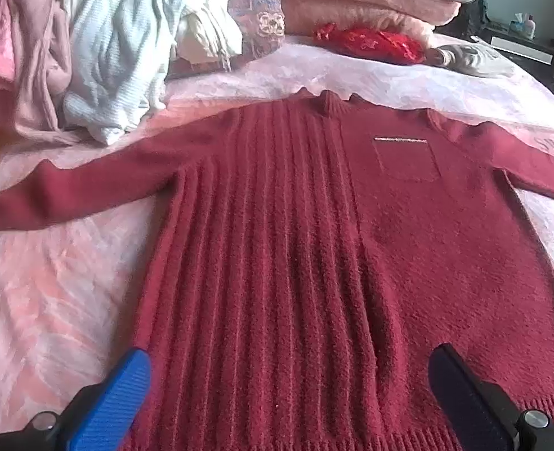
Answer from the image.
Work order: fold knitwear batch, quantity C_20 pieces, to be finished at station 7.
If I drew a straight line from the dark red knit sweater at x=335, y=270 to pixel x=423, y=248, how long would it be? around 11 centimeters
Does the pink bedspread at x=8, y=315 lie farther from the camera than pixel x=184, y=17? Write 1 for yes and 0 for no. 0
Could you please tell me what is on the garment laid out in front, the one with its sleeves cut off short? The garment actually has long sleeves stretched out to both sides, and it has a chest pocket.
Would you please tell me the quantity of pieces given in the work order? C_20 pieces.
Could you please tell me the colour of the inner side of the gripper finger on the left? It is blue.
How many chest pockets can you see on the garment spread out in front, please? One chest pocket.
